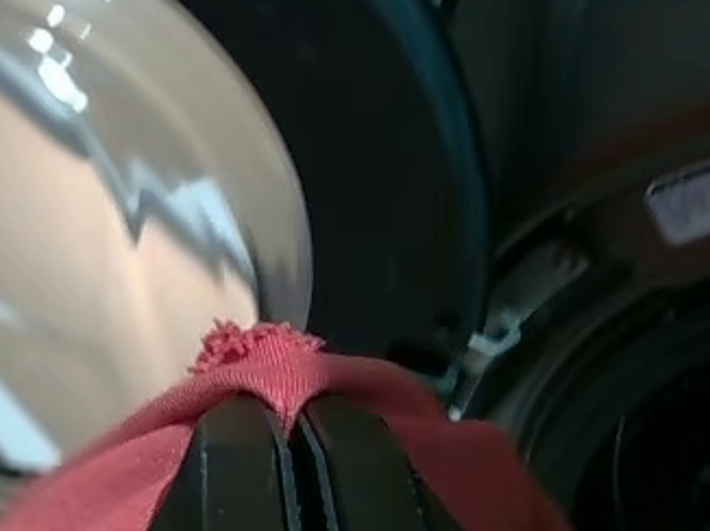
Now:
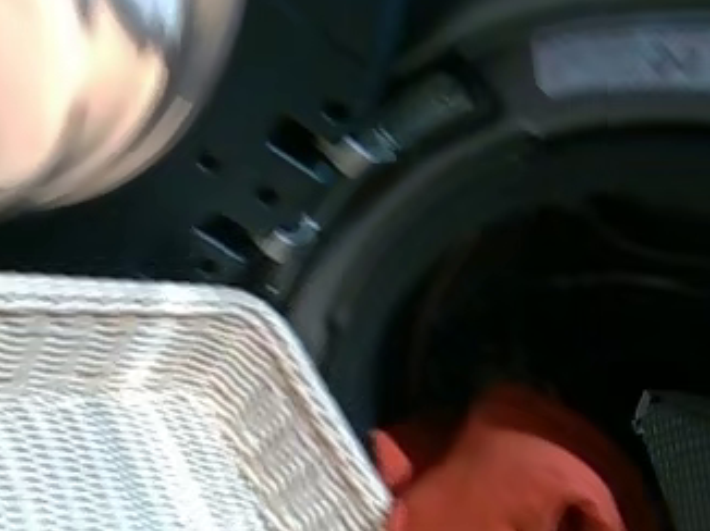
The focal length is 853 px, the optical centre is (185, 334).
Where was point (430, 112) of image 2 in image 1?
[551, 279]
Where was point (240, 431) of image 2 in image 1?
out of view
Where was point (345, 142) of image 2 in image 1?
[470, 343]
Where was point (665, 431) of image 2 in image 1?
on the gripper
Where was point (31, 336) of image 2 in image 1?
out of view
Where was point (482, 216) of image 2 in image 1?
[647, 379]
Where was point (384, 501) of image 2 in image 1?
out of view
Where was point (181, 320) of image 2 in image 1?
out of view
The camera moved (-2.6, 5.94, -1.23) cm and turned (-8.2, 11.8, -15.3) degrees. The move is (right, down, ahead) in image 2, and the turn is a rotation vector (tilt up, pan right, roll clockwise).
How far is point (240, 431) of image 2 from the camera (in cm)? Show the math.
Same point in image 1: out of view, so can't triangulate
Depth by eye ≈ 47.2 cm
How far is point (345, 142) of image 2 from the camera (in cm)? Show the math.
Same point in image 1: (470, 343)
Lens distortion: small
Corrected for the turn = (470, 343) rotated by (8.2, -11.8, 15.3) degrees = (291, 273)
Disparity in y = 273 - 142 = 131 px
Pixels from centre = 273 - 334 = -61 px
Depth = (focal length · move down - pixels from centre · move ahead) / disparity = (853 · 5.94 - (-61) · (-1.23)) / 131 = (5066.82 - 75.03) / 131 = 4991.79 / 131 = 38.1 cm
